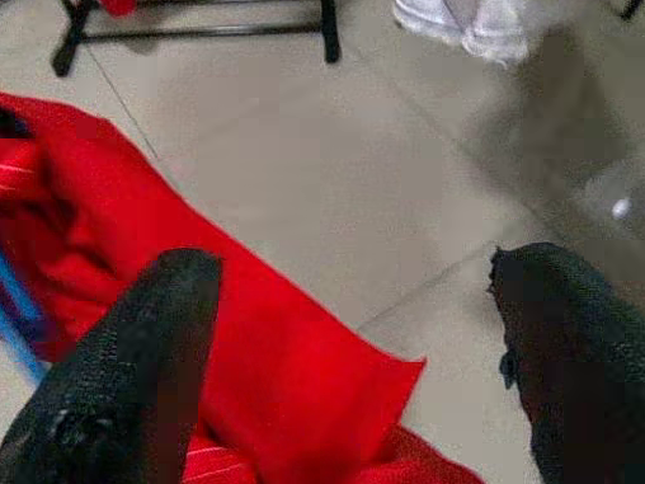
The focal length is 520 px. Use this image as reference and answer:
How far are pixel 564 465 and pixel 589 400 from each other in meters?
0.013

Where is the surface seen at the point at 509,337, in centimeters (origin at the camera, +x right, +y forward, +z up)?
(3.7, 10.1, -1.9)

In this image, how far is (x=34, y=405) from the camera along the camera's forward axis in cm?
6.0

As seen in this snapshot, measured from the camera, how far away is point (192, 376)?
85 mm

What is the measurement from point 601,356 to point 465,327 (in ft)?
2.785

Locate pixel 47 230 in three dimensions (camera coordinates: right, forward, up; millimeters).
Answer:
(-93, 172, 4)

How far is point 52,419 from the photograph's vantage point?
5.7cm

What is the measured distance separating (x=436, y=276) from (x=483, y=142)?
0.321 m

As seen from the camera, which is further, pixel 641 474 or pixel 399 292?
pixel 399 292

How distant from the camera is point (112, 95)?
3.770ft

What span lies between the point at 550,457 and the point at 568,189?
102.1cm

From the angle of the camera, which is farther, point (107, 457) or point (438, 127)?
point (438, 127)

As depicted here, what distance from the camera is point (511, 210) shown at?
971mm

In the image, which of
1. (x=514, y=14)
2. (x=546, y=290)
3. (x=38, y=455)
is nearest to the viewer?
(x=38, y=455)

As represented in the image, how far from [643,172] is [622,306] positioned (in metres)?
1.112

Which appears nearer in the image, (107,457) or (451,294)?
(107,457)

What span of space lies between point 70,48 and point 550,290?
4.558 ft

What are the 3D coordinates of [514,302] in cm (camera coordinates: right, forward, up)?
(3.6, 9.6, -1.1)

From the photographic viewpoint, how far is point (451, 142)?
41.10 inches

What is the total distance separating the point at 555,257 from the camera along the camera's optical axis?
0.088m

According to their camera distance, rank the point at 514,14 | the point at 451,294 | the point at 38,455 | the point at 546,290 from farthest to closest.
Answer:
the point at 451,294 → the point at 514,14 → the point at 546,290 → the point at 38,455

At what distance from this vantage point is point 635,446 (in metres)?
0.062

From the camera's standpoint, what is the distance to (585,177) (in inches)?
39.45
